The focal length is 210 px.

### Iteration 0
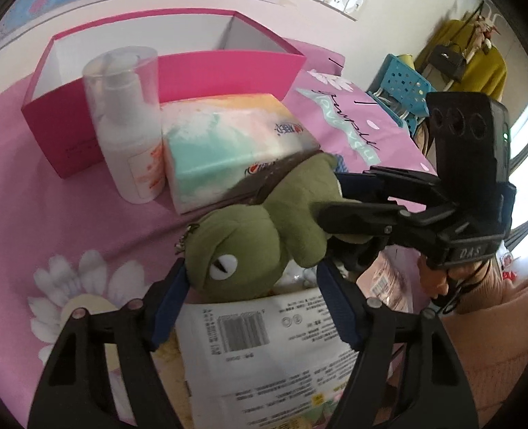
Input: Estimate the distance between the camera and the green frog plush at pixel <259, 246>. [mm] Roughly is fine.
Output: 105 mm.
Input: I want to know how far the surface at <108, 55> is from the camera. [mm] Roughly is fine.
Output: 63 mm.
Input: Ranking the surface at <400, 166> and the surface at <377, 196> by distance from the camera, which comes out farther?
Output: The surface at <400, 166>.

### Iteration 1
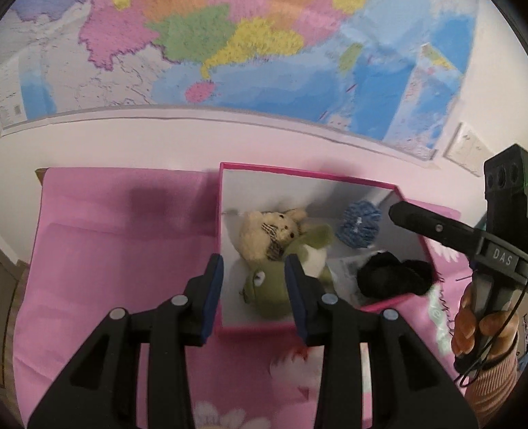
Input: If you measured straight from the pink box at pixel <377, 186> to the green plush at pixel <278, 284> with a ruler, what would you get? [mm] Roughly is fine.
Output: 212 mm.
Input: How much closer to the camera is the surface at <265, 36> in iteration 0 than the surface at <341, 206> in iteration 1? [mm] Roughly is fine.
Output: 108 mm.

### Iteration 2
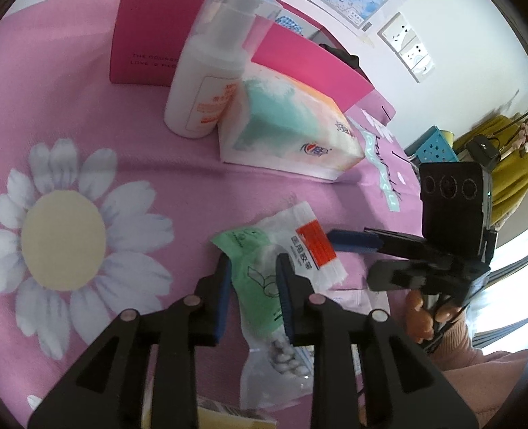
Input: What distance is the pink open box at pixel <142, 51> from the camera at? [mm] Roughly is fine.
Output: 107 mm.
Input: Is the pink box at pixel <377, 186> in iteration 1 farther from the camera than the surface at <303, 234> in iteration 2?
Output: Yes.
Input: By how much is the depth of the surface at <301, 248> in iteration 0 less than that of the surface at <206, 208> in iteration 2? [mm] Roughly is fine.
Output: 23 mm.

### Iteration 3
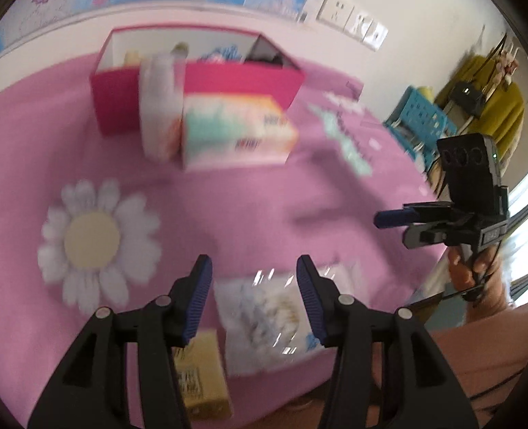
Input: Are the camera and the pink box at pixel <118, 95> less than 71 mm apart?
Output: No.
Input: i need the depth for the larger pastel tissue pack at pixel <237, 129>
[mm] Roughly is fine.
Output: 191 mm.
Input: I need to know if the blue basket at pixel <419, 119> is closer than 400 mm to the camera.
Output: No.
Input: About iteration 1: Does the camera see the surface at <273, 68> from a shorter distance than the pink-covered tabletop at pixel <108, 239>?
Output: Yes.
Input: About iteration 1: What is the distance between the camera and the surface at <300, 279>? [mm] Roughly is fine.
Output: 93 mm.
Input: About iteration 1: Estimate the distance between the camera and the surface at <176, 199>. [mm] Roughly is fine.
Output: 284 mm.
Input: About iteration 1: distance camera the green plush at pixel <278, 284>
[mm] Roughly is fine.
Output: 204 mm.
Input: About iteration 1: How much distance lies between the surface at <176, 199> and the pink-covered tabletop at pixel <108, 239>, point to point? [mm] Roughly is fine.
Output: 122 mm.
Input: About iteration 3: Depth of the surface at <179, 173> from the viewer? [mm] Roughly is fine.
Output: 205 mm.
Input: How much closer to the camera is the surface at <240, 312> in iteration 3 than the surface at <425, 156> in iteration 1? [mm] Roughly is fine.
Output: 142 mm.
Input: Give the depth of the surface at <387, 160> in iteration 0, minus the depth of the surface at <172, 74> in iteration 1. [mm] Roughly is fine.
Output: 128 mm.
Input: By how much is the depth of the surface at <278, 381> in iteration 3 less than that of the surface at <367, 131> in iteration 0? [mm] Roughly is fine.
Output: 201 mm.
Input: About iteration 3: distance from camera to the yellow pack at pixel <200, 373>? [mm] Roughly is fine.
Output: 108 mm.
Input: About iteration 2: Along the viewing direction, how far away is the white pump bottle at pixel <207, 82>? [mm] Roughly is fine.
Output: 104 mm.
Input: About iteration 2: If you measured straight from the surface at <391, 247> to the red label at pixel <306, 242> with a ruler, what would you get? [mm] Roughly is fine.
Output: 92 mm.
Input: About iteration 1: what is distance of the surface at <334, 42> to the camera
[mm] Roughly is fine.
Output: 169 mm.
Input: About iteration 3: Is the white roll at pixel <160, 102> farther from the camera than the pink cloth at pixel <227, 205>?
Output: No.
